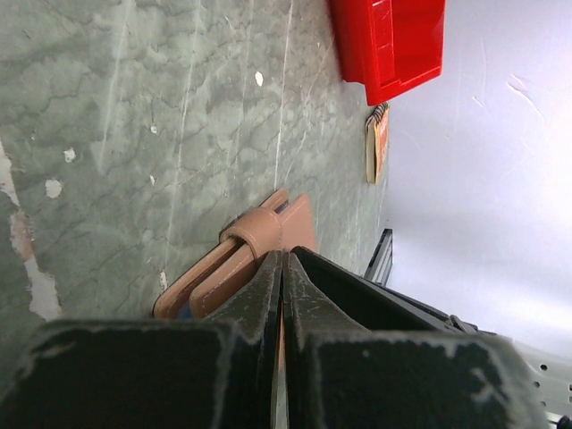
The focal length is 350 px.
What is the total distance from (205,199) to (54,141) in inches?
2.32

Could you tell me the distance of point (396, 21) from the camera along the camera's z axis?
1.158 feet

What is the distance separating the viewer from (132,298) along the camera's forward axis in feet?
0.335

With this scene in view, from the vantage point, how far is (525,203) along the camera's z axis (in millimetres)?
593

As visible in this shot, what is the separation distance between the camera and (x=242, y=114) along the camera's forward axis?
0.153 meters

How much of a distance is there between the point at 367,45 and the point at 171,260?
0.220 metres

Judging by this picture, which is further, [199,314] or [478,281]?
[478,281]

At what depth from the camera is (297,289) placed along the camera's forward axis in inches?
3.96

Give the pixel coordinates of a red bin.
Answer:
[393, 40]

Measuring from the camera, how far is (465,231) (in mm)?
648

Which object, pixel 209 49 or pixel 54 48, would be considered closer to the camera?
pixel 54 48

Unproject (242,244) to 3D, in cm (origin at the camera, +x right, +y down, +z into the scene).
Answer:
(-1.7, 1.1, 14.4)

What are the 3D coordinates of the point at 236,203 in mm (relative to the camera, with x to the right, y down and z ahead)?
(-21, -6, 153)

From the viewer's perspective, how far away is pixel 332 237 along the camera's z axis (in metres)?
0.302

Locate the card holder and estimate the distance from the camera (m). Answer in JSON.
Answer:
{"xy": [234, 261], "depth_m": 0.133}

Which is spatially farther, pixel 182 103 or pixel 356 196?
pixel 356 196

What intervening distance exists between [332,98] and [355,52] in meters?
0.039

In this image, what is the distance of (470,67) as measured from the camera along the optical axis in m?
0.568

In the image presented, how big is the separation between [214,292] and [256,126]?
0.082 meters
